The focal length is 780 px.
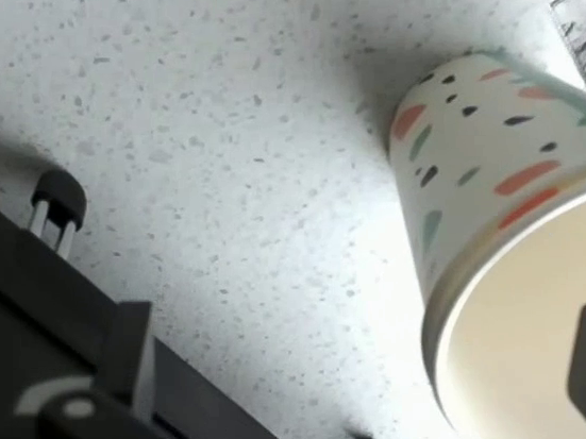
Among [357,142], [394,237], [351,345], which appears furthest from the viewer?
[351,345]

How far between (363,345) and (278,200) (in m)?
0.082

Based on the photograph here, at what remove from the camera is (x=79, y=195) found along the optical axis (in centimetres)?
26.6

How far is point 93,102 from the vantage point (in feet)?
0.847

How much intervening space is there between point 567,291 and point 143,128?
14.7 centimetres

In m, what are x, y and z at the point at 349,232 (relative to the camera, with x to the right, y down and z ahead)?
(0.021, 0.005, 0.300)

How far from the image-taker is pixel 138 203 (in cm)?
28.1

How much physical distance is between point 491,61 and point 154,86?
10.8 cm

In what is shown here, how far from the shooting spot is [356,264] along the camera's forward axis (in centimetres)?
30.8

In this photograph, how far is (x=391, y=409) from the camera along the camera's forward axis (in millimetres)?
355

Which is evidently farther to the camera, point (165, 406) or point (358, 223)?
point (358, 223)

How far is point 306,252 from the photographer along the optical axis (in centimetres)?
30.2

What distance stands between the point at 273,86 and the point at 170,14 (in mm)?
42

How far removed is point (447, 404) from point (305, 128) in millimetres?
121

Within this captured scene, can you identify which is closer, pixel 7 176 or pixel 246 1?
pixel 246 1

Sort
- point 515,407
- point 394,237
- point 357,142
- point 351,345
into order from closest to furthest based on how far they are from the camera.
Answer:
1. point 515,407
2. point 357,142
3. point 394,237
4. point 351,345

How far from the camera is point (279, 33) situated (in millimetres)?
255

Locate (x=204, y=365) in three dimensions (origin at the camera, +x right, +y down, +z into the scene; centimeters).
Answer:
(-3.8, 6.2, 32.7)

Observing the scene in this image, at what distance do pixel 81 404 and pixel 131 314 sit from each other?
0.035 meters

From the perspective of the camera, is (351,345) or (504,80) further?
(351,345)

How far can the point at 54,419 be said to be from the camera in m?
0.108

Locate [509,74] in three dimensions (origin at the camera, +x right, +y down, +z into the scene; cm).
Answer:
(6.2, -4.2, 23.6)

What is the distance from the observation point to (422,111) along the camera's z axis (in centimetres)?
24.9
